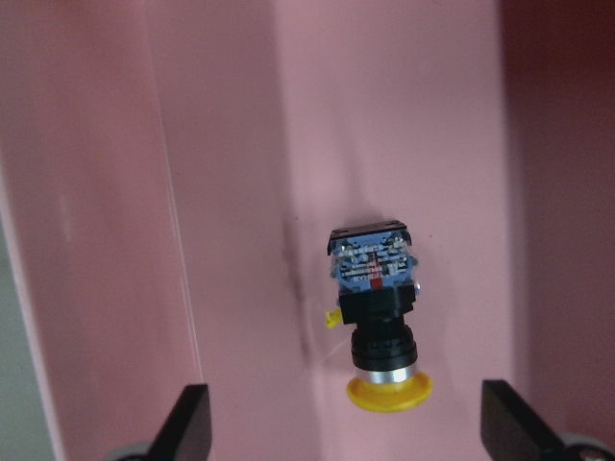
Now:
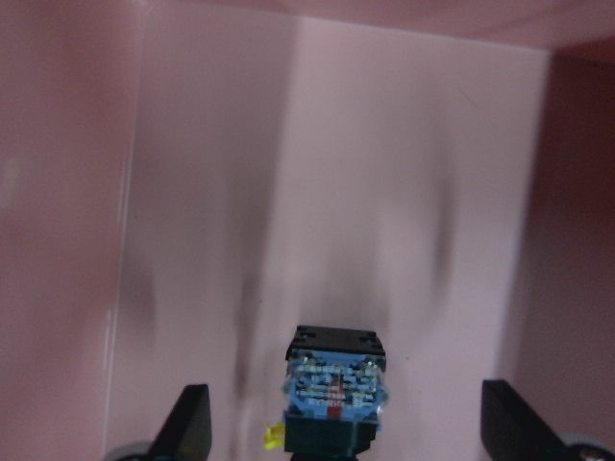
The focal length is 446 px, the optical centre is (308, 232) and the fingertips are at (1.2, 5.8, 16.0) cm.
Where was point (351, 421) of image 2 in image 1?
[391, 287]
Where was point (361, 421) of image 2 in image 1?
[400, 285]
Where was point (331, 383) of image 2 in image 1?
[368, 260]
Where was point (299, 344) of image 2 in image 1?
[335, 236]
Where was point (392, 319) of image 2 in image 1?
[410, 208]
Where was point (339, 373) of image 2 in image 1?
[373, 250]
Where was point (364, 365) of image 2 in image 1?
[392, 240]
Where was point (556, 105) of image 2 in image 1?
out of view
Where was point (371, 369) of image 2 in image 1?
[398, 242]
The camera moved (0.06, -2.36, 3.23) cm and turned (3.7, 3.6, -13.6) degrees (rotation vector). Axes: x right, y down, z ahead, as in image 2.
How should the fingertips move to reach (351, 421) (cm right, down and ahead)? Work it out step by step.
Same point in image 1: (391, 287)
Lens distortion: small
Corrected for the turn = (391, 287) rotated by (-3.7, -3.6, 13.6) degrees = (345, 330)
Parallax in y = 330 - 421 = -91 px
Pixels from centre = 330 - 232 = 98 px
Depth = (focal length × move down - pixels from centre × move ahead) / parallax = (446 × (-2.36) - 98 × 3.23) / (-91) = (-1052.56 - 316.54) / (-91) = -1369.1 / (-91) = 15.0 cm
Right of the camera = (x - centre x) × depth / focal length = (351 - 308) × 15.0 / 446 = 1.4 cm
Down from the camera = (y - centre y) × depth / focal length = (421 - 232) × 15.0 / 446 = 6.4 cm
From the fingertips = (right, down, depth) - fingertips = (1.4, 6.4, 15.0) - (1.2, 5.8, 16.0) = (0.2, 0.6, -1.0) cm
Between the fingers? yes
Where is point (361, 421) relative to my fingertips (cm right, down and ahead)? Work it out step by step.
Same point in image 1: (400, 285)
Lens distortion: small
Corrected for the turn = (400, 285) rotated by (-3.7, -3.6, 13.6) degrees = (354, 331)
Parallax in y = 331 - 421 = -90 px
Pixels from centre = 331 - 232 = 99 px
Depth = (focal length × move down - pixels from centre × move ahead) / parallax = (446 × (-2.36) - 99 × 3.23) / (-90) = (-1052.56 - 319.77) / (-90) = -1372.33 / (-90) = 15.2 cm
Right of the camera = (x - centre x) × depth / focal length = (361 - 308) × 15.2 / 446 = 1.8 cm
Down from the camera = (y - centre y) × depth / focal length = (421 - 232) × 15.2 / 446 = 6.4 cm
From the fingertips = (right, down, depth) - fingertips = (1.8, 6.4, 15.2) - (1.2, 5.8, 16.0) = (0.6, 0.6, -0.8) cm
Between the fingers? yes
